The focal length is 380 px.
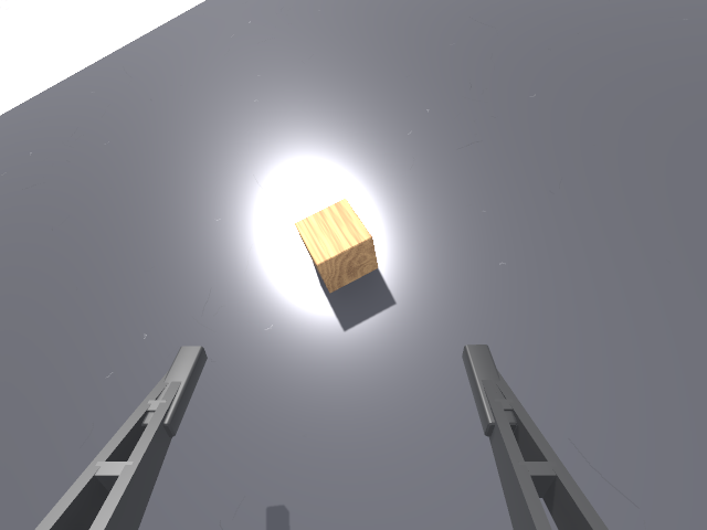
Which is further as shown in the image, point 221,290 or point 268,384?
point 221,290

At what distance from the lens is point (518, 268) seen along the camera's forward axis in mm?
205

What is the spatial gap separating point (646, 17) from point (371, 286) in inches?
12.54

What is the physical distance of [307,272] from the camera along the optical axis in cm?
22.5

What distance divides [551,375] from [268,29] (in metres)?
0.401

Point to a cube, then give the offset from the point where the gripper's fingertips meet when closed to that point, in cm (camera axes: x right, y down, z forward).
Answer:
(338, 244), offset (0.0, -4.2, 5.5)

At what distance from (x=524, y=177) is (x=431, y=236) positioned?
7.3 centimetres

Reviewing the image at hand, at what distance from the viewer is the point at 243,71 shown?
0.350m

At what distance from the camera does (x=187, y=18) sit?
1.396 feet

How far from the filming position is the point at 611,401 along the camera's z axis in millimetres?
165

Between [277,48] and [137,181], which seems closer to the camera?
[137,181]

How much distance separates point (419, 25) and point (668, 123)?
21.7 centimetres

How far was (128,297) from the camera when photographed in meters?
0.236

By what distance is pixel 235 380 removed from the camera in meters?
0.197

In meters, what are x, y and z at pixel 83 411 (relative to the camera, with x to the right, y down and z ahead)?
(-0.145, 0.078, 0.201)

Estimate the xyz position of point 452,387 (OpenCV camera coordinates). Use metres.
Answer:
(0.047, 0.058, 0.179)

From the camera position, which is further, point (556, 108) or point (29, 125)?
point (29, 125)

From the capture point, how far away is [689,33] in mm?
281
